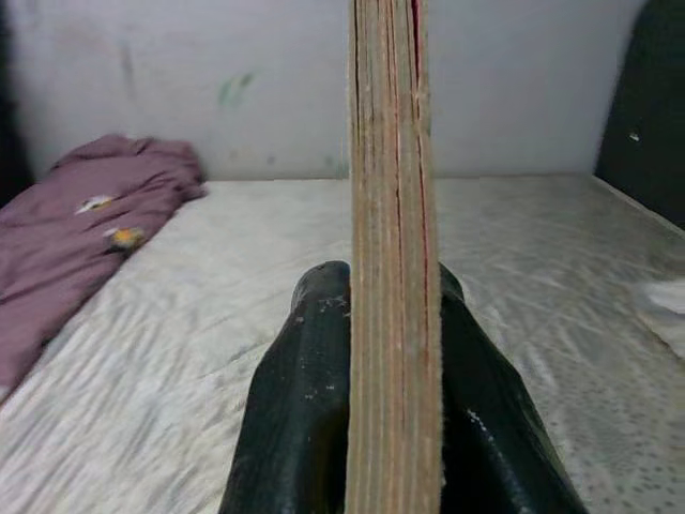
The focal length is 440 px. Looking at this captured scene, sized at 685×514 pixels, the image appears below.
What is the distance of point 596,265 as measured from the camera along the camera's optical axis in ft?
2.872

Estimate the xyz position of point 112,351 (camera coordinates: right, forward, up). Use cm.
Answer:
(-36.2, 67.5, -14.8)

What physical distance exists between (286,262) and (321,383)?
0.845 meters

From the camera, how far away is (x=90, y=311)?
775 mm

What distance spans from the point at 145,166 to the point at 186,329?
703 millimetres

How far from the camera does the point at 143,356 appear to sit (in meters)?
0.665

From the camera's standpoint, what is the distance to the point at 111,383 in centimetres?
61.5

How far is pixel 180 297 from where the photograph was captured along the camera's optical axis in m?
0.806

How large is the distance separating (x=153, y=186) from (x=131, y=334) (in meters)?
0.589

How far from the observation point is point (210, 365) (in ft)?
2.104

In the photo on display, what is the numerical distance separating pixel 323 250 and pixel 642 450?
639 millimetres

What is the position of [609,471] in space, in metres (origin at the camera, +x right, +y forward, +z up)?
(0.291, 0.481, -0.238)

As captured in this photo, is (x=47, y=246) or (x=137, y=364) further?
(x=47, y=246)

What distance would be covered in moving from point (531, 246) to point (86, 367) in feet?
2.827

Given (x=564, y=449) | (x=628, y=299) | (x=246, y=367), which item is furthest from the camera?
(x=628, y=299)

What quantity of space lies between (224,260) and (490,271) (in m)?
0.545

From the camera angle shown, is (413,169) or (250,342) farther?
(250,342)

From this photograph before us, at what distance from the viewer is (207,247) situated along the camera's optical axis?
97.1cm

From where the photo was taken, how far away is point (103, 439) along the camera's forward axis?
533 millimetres

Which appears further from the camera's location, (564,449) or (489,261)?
(489,261)

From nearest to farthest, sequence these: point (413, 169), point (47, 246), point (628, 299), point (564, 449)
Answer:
point (413, 169) < point (564, 449) < point (628, 299) < point (47, 246)

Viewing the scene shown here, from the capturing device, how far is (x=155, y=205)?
110.9 cm

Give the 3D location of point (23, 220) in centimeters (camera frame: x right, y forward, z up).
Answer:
(-77.7, 104.5, 8.8)
